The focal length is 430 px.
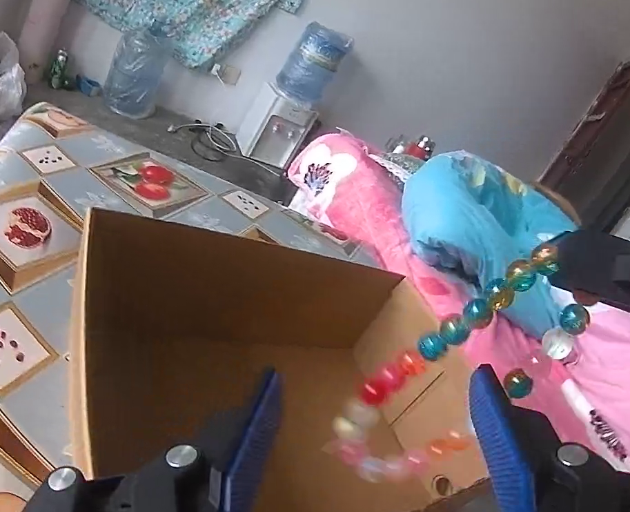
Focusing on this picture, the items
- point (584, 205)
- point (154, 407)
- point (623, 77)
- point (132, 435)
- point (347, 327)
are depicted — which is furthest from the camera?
point (584, 205)

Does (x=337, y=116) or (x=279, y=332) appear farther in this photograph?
(x=337, y=116)

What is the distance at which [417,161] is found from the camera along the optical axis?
0.99m

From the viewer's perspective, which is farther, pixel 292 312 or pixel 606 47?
pixel 606 47

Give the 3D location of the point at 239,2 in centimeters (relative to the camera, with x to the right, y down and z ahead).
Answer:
(-40.9, -123.2, 179.2)

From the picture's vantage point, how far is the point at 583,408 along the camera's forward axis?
56.3 cm

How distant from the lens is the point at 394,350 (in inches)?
16.18

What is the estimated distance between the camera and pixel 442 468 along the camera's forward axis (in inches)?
12.97

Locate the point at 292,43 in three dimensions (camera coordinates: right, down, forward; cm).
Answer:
(-14.8, -109.1, 199.1)

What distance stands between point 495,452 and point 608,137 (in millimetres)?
3418

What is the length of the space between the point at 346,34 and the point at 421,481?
2.17m

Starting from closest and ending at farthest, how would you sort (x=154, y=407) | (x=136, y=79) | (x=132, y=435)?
(x=132, y=435), (x=154, y=407), (x=136, y=79)

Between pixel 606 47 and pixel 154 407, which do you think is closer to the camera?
pixel 154 407

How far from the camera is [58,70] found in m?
1.59

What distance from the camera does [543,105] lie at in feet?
8.45

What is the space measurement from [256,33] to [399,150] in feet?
3.46

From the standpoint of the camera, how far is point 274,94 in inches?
78.35

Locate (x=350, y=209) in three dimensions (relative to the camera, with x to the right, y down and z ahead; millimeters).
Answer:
(70, -92, 833)

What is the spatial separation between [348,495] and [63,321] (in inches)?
10.64

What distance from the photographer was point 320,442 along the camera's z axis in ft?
1.10

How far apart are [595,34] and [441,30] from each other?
133.2 cm

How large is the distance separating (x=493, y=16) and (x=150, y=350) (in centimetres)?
259.9

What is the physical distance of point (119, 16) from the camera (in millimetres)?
1644
